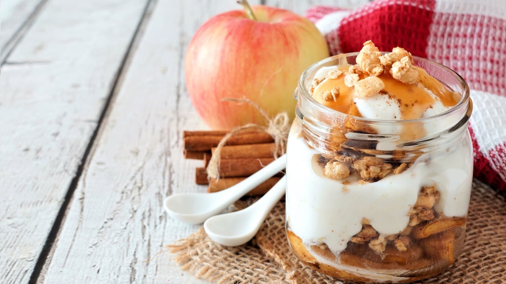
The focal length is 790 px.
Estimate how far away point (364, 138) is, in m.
0.340
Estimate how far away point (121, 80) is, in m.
0.565
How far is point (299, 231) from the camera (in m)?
0.372
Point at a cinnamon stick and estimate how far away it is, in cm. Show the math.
Location: (232, 141)
Edge pixels: (184, 144), (271, 137)
Size in pixels = √((271 − 184)² + (144 − 137)²) = 87 px
Actual size ≈ 5.0 cm
Depth = focal length × actual size ÷ size in pixels = 790 × 5.0 ÷ 87 = 45.4 cm
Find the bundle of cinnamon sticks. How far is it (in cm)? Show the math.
Location: (232, 157)
Edge pixels: (184, 149), (281, 173)
Size in pixels = √((281 − 184)² + (173 − 149)²) = 100 px
Actual size ≈ 5.6 cm
Depth = focal length × actual size ÷ size in pixels = 790 × 5.6 ÷ 100 = 44.2 cm
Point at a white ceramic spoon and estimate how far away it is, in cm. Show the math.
Location: (219, 199)
Edge pixels: (170, 215), (286, 163)
Size in pixels = √((286 − 170)² + (215 − 163)²) = 127 px
Actual size ≈ 6.7 cm
Depth = focal length × actual size ÷ size in pixels = 790 × 6.7 ÷ 127 = 41.7 cm
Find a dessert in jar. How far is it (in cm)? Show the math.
Location: (379, 166)
Edge pixels: (372, 281), (385, 53)
Size in pixels = √((385 − 372)² + (281 − 53)²) = 228 px
Actual size ≈ 10.1 cm
Depth = focal length × actual size ÷ size in pixels = 790 × 10.1 ÷ 228 = 35.0 cm
